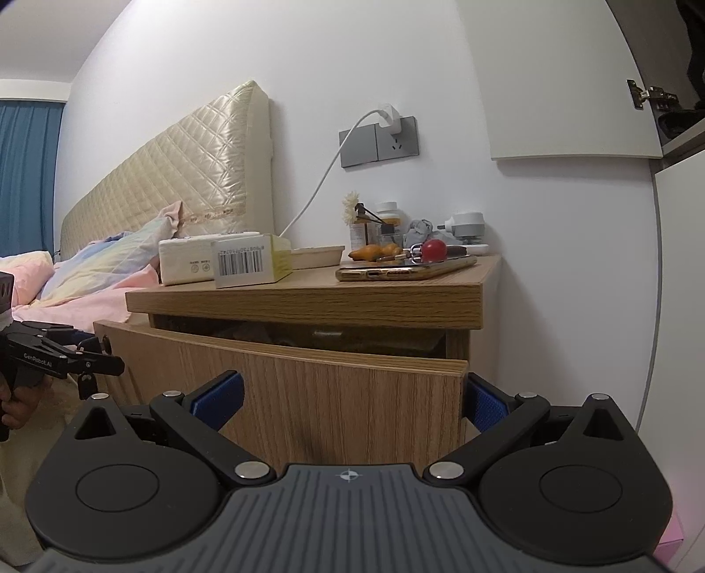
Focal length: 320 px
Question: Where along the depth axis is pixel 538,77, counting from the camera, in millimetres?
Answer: 438 millimetres

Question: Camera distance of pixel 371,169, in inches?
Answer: 25.8 inches

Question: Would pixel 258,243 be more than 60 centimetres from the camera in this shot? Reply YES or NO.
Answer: NO

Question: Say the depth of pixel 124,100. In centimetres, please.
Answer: 110.7 centimetres

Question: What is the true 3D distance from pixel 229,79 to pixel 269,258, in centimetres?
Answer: 86.6 centimetres

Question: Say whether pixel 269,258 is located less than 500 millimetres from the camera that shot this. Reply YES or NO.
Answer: YES

